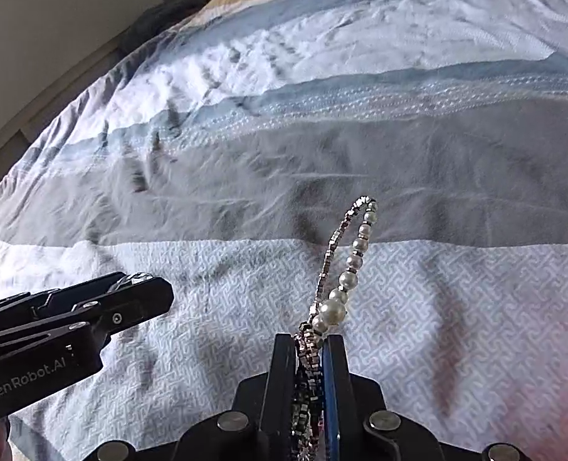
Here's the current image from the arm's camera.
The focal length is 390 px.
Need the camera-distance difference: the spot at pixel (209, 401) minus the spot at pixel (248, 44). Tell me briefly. That's about -49.6 centimetres.
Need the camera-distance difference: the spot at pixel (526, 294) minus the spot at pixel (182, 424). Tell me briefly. That's about -2.5 centimetres.
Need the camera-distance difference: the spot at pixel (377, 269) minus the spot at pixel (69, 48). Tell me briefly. That's about -124.2 centimetres.
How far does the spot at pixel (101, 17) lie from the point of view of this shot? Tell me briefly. Roughly 154.9 centimetres.
